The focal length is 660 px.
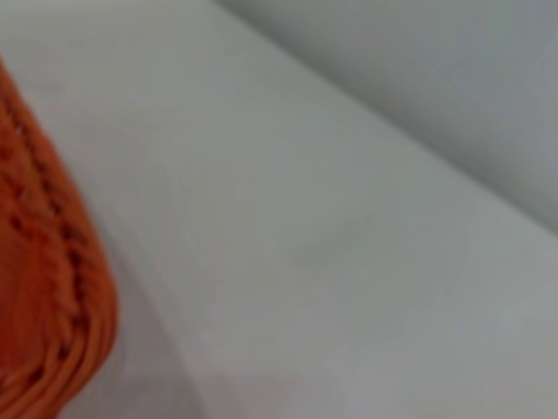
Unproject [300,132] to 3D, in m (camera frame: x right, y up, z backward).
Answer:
(0.016, 0.056, -0.478)

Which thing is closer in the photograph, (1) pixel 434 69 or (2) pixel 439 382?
(2) pixel 439 382

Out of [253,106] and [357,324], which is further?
[253,106]

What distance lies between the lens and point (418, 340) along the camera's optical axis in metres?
0.350

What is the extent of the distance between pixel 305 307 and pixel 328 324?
16 millimetres

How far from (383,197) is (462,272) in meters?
0.074

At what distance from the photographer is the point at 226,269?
1.207 feet

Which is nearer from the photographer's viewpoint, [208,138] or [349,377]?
[349,377]

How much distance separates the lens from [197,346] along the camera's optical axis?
32.7 centimetres

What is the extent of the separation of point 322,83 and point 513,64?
0.526 ft

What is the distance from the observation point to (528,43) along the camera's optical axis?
40.6 centimetres

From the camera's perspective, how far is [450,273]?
392mm

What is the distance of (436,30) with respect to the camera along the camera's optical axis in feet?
1.471

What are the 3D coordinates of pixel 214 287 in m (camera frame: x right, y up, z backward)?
(-0.035, -0.042, -0.357)

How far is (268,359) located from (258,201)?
118 millimetres

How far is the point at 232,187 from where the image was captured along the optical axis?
0.421 metres

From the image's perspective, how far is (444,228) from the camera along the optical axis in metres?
0.423

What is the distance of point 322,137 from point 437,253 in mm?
126

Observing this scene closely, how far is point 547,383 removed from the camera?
0.342 meters

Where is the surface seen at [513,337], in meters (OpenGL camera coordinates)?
(0.128, -0.070, -0.362)

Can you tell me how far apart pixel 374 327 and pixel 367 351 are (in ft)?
0.056
